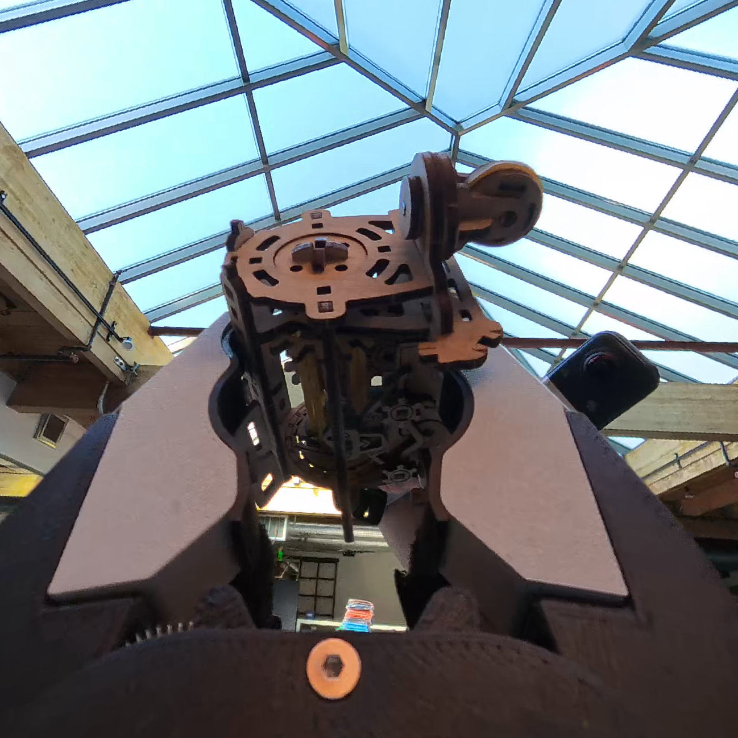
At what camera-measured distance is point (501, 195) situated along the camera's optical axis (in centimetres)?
10.8

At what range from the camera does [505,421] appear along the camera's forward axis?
0.091 metres

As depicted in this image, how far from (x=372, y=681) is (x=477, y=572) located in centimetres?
2.5

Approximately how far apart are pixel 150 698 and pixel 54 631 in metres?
0.019

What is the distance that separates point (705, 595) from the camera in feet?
0.210

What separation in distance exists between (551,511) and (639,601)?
15 mm

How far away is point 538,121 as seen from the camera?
4.591 meters

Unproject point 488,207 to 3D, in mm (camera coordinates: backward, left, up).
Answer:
(-108, -28, 39)

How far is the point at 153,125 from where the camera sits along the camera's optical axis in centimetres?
383.4

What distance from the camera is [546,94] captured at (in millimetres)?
4268

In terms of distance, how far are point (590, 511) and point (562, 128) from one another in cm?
540.3

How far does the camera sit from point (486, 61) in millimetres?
4050

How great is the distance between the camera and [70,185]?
3.920m

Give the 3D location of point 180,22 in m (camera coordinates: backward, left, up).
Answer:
(-3.314, 1.440, 2.666)

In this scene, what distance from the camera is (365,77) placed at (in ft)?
14.054

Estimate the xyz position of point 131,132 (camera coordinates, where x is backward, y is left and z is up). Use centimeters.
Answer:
(-378.6, 205.8, 207.3)

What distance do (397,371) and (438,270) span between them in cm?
3.1
